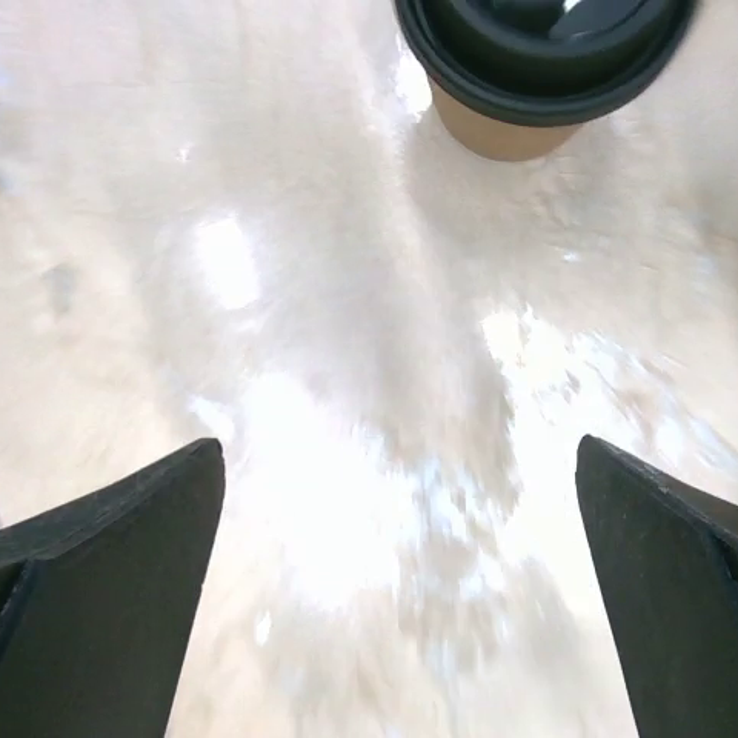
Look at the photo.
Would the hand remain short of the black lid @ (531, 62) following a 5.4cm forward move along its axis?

yes

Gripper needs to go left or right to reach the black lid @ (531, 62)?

right

